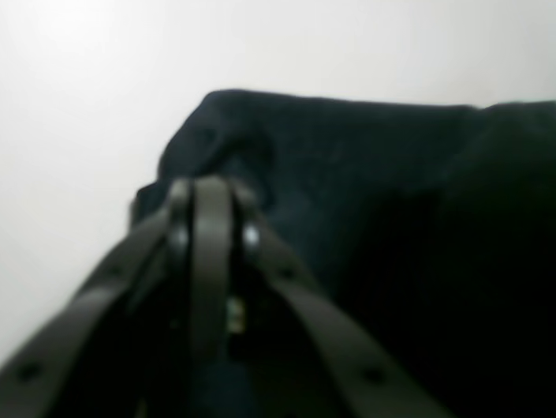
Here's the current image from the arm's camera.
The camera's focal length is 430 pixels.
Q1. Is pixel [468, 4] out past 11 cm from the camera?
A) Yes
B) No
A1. A

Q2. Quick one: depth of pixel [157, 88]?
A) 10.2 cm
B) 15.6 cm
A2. B

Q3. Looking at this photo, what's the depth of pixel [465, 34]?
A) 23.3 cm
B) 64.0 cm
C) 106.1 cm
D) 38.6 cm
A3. A

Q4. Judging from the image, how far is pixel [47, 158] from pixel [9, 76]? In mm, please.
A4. 29 mm

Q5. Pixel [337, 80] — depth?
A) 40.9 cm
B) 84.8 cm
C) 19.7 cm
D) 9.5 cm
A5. C

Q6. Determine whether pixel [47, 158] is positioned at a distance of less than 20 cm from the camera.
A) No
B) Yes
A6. B

